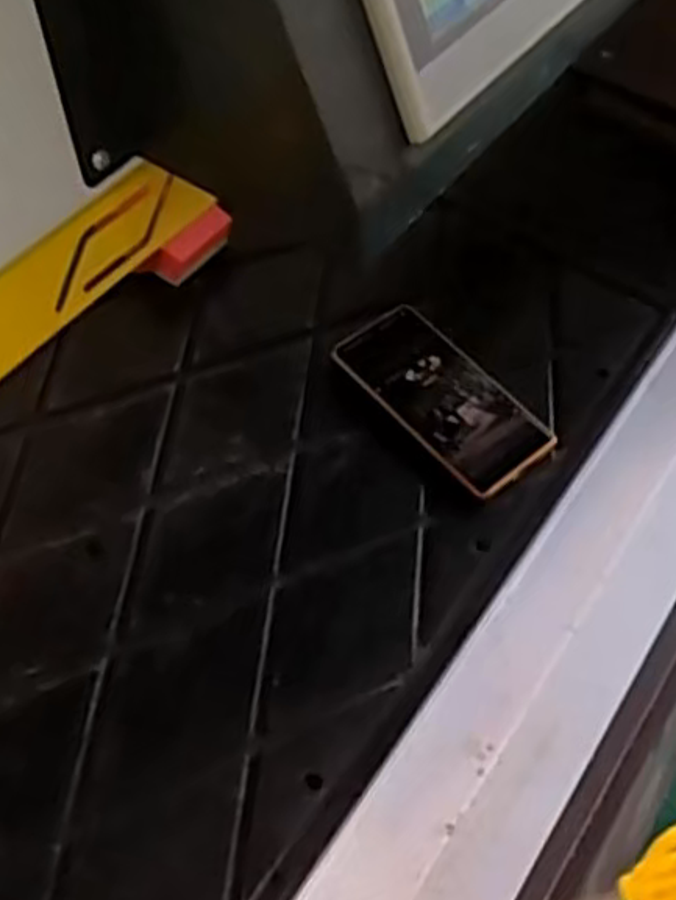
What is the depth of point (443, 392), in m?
0.70
